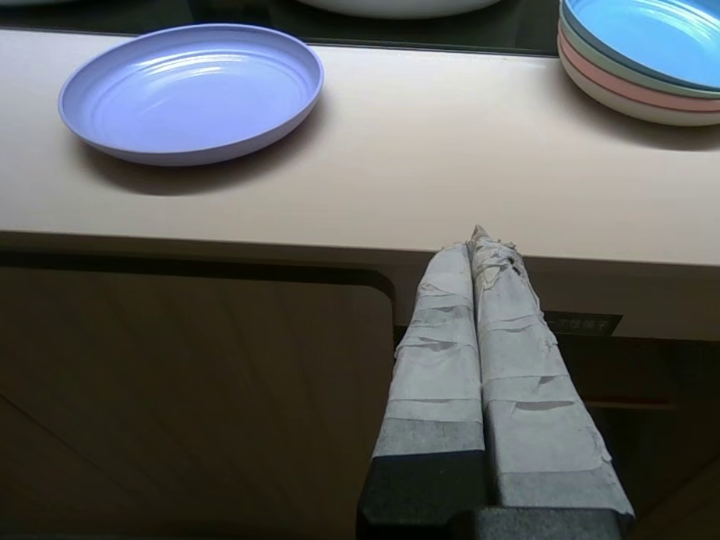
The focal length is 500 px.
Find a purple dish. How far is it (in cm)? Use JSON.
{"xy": [190, 96], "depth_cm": 41.3}
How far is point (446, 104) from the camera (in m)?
0.427
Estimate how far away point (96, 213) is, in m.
0.335
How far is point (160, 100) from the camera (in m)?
0.407
